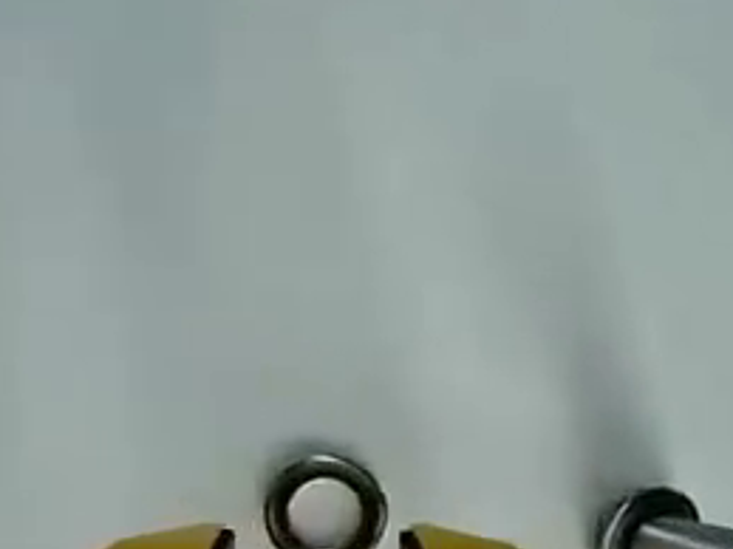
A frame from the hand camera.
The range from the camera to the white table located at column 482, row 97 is 21cm.
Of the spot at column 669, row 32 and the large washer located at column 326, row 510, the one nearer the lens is the large washer located at column 326, row 510.
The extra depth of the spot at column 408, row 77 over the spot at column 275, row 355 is 3cm.
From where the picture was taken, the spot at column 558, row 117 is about 21cm away.
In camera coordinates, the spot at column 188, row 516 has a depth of 17cm.
